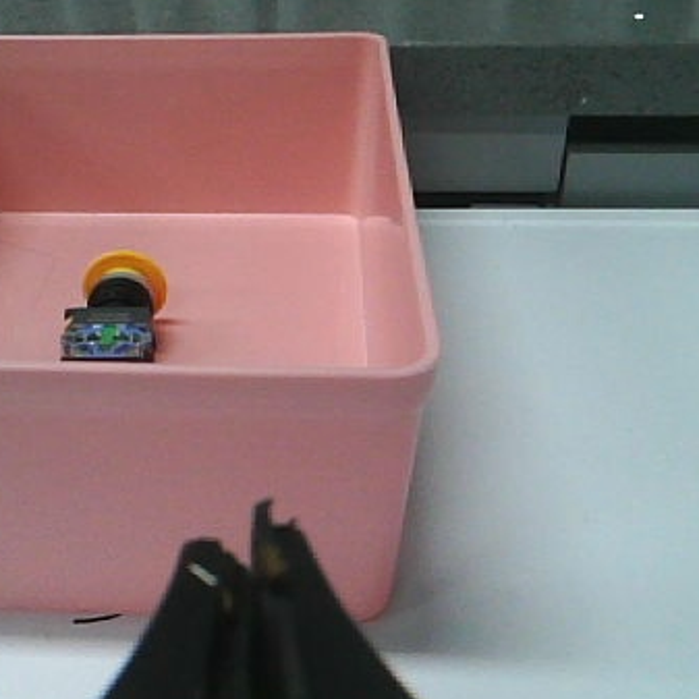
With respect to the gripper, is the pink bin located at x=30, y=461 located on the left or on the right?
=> Left
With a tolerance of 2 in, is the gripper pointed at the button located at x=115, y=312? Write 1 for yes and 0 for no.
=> 0
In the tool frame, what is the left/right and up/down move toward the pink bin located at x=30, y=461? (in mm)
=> 60 mm left / 64 mm down
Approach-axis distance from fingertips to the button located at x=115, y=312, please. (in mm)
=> Around 306 mm
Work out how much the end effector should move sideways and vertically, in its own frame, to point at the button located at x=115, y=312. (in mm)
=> 52 mm left / 70 mm down
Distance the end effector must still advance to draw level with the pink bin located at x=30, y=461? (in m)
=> Around 0.159 m
